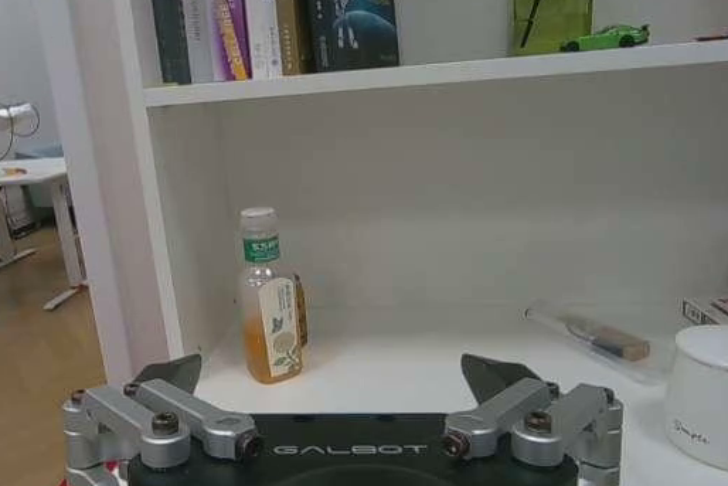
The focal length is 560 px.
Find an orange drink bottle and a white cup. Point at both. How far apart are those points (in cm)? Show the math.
Orange drink bottle: at (269, 316), depth ~ 61.5 cm
White cup: at (715, 394), depth ~ 43.8 cm
Offset across the image ~ 36.8 cm
Depth offset = 61.5 - 43.8 = 17.7 cm
Total distance = sqrt(offset across the image**2 + depth offset**2) = sqrt(36.8**2 + 17.7**2) = 40.8 cm
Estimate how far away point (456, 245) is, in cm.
78.5
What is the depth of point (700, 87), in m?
0.68
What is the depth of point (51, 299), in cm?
316.5
